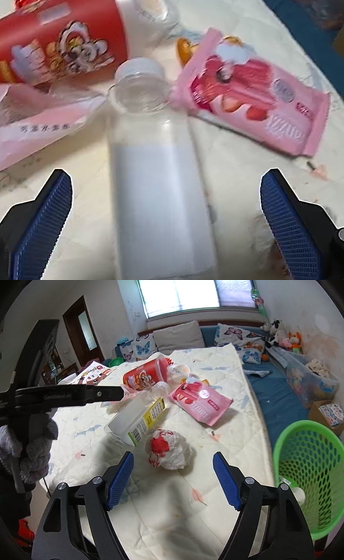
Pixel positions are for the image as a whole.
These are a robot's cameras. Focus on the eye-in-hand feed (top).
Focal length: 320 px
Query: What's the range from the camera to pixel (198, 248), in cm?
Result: 20 centimetres
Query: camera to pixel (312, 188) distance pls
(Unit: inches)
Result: 9 inches
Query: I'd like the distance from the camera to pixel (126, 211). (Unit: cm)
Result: 21 centimetres
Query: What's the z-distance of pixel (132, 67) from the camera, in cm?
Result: 23 centimetres
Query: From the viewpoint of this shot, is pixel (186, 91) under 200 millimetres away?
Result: No
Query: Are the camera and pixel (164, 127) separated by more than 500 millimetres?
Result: No
